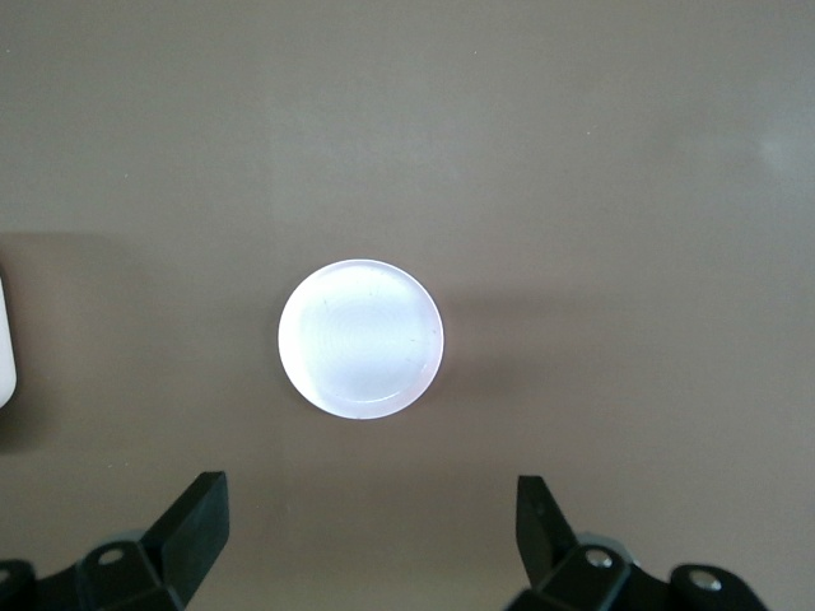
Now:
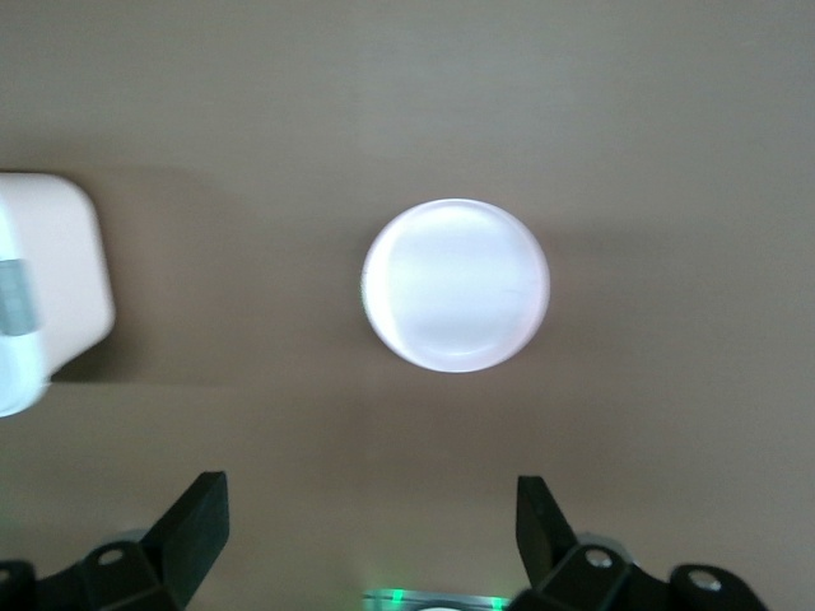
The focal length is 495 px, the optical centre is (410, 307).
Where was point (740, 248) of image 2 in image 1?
[605, 296]
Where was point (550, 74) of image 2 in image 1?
[437, 153]
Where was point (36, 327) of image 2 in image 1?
out of view
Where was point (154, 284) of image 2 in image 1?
[66, 346]
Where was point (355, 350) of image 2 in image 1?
[272, 403]
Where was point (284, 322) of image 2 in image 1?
[201, 379]
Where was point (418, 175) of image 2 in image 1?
[326, 238]
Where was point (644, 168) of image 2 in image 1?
[521, 231]
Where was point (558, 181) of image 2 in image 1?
[450, 242]
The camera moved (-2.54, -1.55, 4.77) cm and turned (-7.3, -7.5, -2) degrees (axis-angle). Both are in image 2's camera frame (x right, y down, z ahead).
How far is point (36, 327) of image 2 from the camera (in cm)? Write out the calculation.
In image 1: out of view, so can't triangulate
Estimated depth: about 43.5 cm
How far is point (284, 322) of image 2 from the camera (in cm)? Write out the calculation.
In image 1: (201, 379)
Lens distortion: small
With the camera's turn undone = (201, 379) rotated by (7.3, 7.5, 2) degrees = (274, 308)
Disparity in y = 308 - 322 = -14 px
Pixels from centre = 308 - 307 = 1 px
Depth = (focal length * move down - pixels from centre * move ahead) / disparity = (495 * (-1.55) - 1 * 4.77) / (-14) = (-767.25 - 4.77) / (-14) = -772.02 / (-14) = 55.1 cm
